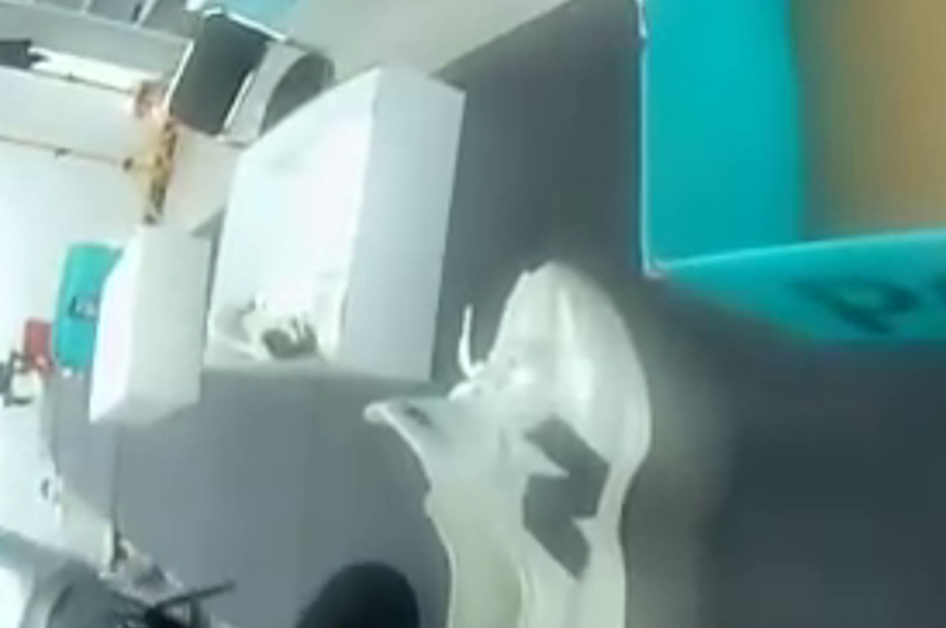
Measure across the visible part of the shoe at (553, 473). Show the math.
Actual span ≈ 15.0 cm
Edges: (425, 508), (648, 448)
Apparent span = √((648 - 425)² + (508 - 448)²) = 231 px
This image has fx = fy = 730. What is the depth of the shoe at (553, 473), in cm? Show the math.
Depth = focal length · actual span / apparent span = 730 · 15.0 / 231 = 47.4 cm
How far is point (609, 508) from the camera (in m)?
0.479
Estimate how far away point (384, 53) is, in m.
2.455
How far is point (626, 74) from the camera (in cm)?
51.9
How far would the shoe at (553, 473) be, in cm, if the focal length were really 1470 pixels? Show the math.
Depth = focal length · actual span / apparent span = 1470 · 15.0 / 231 = 95.5 cm
